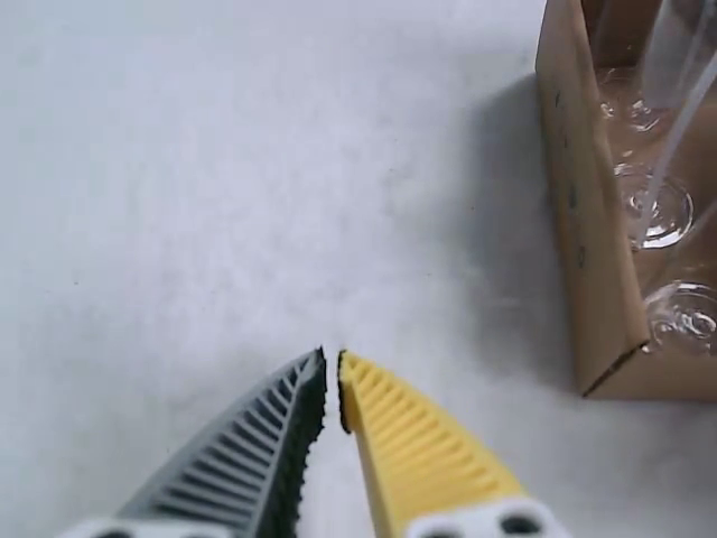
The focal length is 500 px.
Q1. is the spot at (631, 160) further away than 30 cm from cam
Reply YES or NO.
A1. NO

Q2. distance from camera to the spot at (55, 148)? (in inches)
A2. 9.4 in

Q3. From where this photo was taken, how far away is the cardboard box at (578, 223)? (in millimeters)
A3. 161 mm

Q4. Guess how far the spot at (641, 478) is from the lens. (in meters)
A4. 0.152 m

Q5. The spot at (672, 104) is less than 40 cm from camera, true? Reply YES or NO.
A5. YES

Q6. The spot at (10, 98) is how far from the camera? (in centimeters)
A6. 25.8 cm

